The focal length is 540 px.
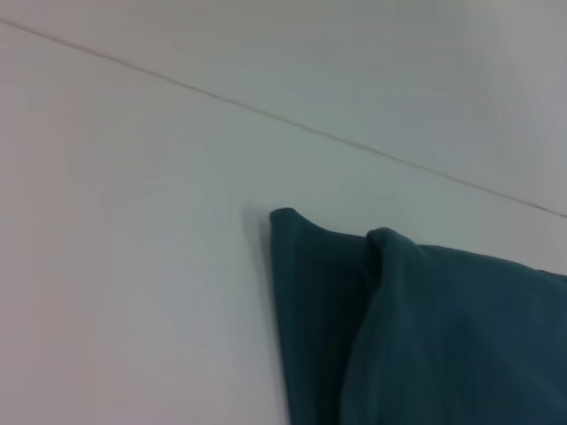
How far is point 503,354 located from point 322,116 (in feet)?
0.575

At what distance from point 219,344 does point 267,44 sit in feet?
0.769

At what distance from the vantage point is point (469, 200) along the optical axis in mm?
363

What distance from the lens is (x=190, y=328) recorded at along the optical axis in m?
0.211

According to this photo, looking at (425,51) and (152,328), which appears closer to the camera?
(152,328)

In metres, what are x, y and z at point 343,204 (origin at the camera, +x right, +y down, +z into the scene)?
(0.037, -0.007, 0.301)

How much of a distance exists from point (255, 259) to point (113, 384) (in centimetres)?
8.6

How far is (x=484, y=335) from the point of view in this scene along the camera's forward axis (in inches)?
10.73

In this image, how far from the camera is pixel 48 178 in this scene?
0.739 ft

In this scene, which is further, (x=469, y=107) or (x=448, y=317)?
(x=469, y=107)

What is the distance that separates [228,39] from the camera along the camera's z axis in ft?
1.167

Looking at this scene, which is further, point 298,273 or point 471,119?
point 471,119

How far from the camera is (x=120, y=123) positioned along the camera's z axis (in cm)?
26.4

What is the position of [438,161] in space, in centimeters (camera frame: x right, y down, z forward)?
(11.2, -3.8, 37.7)

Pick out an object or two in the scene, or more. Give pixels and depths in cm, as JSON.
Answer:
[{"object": "blue shirt", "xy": [415, 337], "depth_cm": 24.9}]

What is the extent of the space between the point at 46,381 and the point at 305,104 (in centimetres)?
23.2

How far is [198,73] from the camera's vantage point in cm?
31.8

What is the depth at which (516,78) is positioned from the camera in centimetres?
54.9
